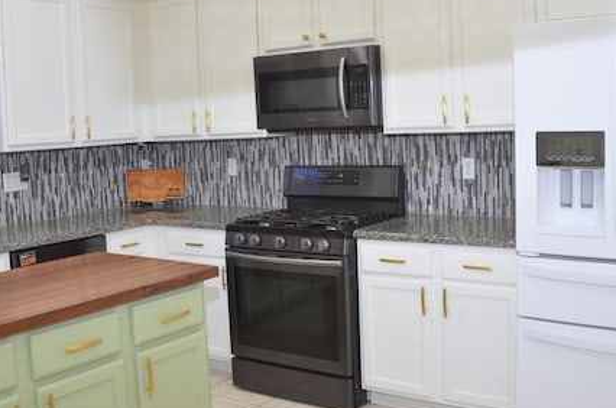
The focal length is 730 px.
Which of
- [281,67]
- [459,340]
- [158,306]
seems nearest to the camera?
[158,306]

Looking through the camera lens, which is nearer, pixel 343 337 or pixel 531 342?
pixel 531 342

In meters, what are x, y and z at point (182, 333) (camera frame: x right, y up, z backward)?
(-0.44, -0.45, -2.58)

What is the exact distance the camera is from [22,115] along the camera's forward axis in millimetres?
3862

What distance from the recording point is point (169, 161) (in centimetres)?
493

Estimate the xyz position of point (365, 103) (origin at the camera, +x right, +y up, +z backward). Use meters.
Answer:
(0.28, 0.50, -3.63)

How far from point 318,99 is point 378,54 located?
0.39 meters

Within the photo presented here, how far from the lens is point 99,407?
230 centimetres

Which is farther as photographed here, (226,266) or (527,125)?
(226,266)

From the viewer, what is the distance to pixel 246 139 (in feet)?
14.6

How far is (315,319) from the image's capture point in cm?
356

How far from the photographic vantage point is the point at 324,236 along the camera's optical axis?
11.4 feet

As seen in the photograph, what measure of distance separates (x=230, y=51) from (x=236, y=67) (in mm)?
100

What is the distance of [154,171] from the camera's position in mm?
4718

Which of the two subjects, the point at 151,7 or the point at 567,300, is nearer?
the point at 567,300

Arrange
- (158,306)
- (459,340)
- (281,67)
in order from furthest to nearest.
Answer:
(281,67) → (459,340) → (158,306)

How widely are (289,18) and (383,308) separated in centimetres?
161

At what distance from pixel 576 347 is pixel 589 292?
21 cm

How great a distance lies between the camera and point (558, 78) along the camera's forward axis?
2.70 metres

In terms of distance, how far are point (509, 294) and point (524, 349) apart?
288 millimetres

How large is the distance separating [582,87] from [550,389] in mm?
1153

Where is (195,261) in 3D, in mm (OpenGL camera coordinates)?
(-622, -316, -4066)

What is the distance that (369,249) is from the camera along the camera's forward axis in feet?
11.3
